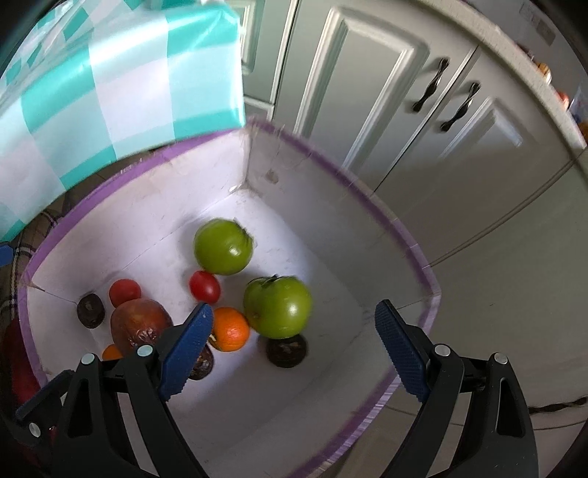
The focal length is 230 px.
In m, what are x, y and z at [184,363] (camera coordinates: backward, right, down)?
(-0.075, -0.045, 0.049)

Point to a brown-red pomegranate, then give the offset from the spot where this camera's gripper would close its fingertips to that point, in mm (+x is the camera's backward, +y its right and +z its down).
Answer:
[139,324], offset (-14, -127, 28)

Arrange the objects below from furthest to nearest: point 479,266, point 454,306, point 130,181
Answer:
point 454,306 > point 479,266 > point 130,181

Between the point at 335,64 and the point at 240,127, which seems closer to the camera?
the point at 240,127

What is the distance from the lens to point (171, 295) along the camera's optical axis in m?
0.21

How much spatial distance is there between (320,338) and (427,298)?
122mm

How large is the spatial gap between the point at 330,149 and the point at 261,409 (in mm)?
421

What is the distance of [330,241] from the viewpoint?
0.23 m

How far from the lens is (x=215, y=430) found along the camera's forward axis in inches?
6.43

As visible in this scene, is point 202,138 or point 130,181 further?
point 202,138

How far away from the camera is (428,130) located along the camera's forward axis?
0.833 feet

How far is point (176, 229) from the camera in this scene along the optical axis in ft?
0.78

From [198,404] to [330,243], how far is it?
0.730ft

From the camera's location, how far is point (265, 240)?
0.26 m

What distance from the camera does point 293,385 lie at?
19.9 centimetres

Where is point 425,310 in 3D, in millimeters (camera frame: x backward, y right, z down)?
(-145, 99, 50)

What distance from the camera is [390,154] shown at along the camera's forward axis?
0.33 meters

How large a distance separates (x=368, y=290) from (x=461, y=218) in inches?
9.64
